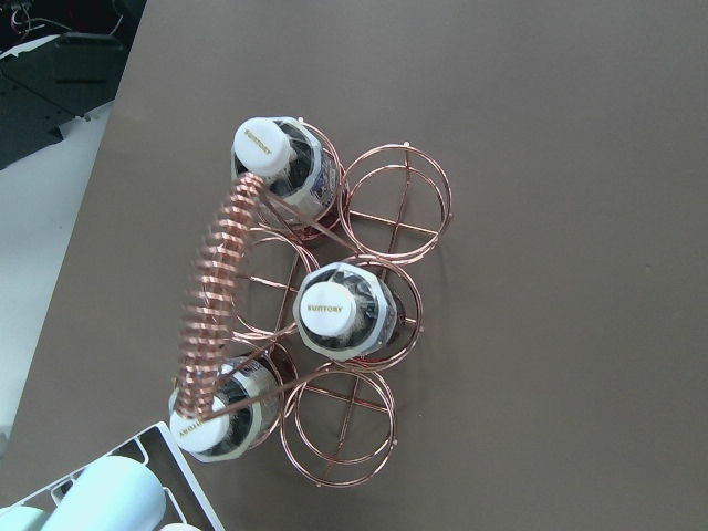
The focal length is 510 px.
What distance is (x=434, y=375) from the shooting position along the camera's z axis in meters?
0.49

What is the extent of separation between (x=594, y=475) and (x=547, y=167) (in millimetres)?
290

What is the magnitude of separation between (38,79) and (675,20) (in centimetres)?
63.8

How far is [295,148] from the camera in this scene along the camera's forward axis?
32.3 centimetres

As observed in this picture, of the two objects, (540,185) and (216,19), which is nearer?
(540,185)

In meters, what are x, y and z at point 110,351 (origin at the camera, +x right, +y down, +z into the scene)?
(-0.248, 0.084, 0.522)

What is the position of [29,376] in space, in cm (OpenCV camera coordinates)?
(-33.4, 11.1, 52.7)

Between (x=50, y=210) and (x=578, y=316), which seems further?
(x=50, y=210)

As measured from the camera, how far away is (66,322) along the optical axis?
528mm

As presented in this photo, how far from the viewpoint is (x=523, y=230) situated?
0.49m

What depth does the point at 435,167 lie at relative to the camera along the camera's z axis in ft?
1.66

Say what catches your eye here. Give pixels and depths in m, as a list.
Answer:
- basket [398,194]: 0.507 m

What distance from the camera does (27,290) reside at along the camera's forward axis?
0.64m

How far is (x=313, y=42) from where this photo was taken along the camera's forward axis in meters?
0.53

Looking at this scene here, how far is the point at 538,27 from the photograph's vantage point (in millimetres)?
506

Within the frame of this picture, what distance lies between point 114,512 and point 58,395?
19.5cm

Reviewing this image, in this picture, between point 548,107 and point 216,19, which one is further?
point 216,19

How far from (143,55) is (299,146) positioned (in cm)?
32.0
